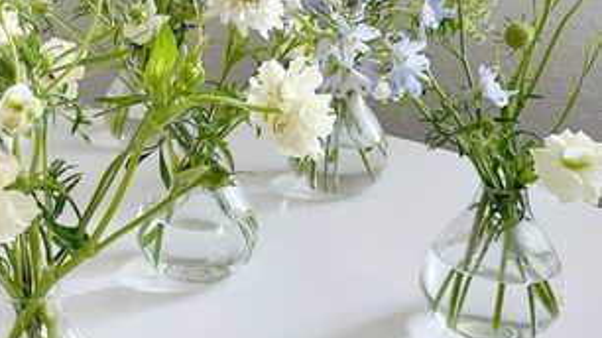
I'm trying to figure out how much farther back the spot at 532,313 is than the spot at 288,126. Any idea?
roughly 0.26 metres
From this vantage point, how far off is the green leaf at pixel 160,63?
roughly 1.05 metres
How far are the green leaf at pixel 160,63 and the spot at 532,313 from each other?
roughly 0.44 metres
